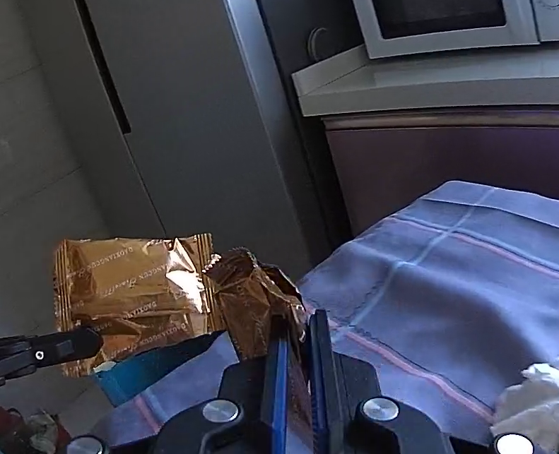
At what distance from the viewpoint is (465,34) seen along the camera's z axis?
0.693m

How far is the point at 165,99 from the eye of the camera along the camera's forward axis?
0.885 meters

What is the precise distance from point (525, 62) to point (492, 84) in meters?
0.109

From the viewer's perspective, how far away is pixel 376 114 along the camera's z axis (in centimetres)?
70.0

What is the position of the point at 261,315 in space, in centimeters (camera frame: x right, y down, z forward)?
(-0.6, 2.7, 13.1)

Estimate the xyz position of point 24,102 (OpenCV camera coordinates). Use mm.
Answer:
(-852, -411, 1223)

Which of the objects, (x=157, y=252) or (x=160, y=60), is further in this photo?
(x=160, y=60)

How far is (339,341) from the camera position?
31.8 cm

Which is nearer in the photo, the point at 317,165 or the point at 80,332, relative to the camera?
the point at 80,332

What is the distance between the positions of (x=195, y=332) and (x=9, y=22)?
1427 mm

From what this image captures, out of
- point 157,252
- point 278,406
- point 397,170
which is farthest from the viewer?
point 397,170

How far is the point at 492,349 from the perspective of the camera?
0.250m

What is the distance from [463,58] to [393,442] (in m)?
0.784

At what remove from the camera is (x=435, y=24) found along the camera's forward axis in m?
0.729

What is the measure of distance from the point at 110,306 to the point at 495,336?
0.245m

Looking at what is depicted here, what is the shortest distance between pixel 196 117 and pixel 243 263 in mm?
763

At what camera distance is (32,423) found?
48.95 inches

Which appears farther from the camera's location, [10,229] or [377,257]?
[10,229]

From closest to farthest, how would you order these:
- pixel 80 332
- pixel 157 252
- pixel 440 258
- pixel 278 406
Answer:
pixel 278 406 < pixel 80 332 < pixel 157 252 < pixel 440 258

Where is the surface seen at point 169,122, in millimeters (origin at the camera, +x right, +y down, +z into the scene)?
(-244, -229, 917)

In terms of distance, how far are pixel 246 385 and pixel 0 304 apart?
148.3cm

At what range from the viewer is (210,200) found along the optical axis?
3.196 feet

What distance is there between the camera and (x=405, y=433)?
71 millimetres
